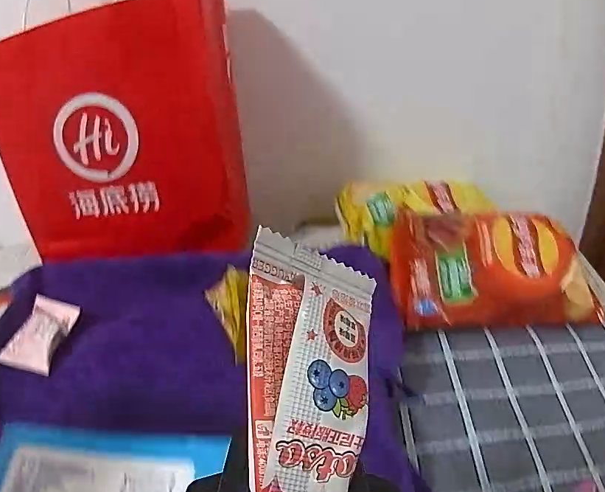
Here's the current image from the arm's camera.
Tell me how far into the scene the spot at pixel 203,378 sits, measured from the camera. Round it.
32 cm.
Measured from the camera, is the spot at pixel 491,137 farther than the spot at pixel 200,403? Return a boolean.
True
Is the spot at pixel 494,108 less than 25 cm away from where the picture was taken? Return a boolean.
False
Can you tell how far the spot at pixel 230,139 is from the camera? Round it.
42 cm.
Could you work out the distance between the spot at pixel 530,172 and the spot at pixel 122,6? Round it.
49 cm.
Judging by depth only, is the spot at pixel 530,172 nearer to the viewer than the spot at pixel 122,6? Return a boolean.
False
